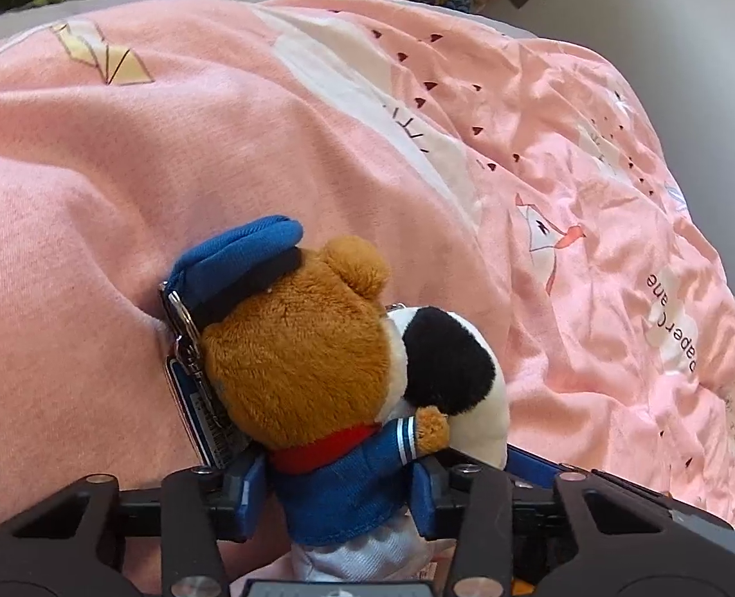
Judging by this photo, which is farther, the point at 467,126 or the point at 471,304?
the point at 467,126

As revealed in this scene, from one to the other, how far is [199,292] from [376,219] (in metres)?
0.133

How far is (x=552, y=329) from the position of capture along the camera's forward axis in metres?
0.387

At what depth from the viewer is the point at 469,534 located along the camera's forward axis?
7.3 cm

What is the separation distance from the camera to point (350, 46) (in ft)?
1.125

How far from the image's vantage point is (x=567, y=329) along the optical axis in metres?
0.415

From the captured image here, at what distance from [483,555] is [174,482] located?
0.208 ft

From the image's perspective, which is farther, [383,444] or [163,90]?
[163,90]

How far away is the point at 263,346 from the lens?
12.0 cm

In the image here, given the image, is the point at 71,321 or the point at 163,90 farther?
the point at 163,90

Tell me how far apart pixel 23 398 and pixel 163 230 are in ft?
0.237

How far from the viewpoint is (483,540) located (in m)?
0.072

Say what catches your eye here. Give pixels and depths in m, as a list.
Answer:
- brown plush bear (301,356): 0.120 m
- pink quilt (14,227): 0.098 m

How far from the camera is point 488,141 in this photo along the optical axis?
1.605 ft

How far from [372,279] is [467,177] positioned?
0.827ft

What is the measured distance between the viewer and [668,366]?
22.08 inches

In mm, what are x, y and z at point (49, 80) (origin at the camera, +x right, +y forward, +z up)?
(-121, 143, 88)

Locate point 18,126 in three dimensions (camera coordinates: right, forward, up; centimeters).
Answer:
(-11.0, 11.7, 5.8)
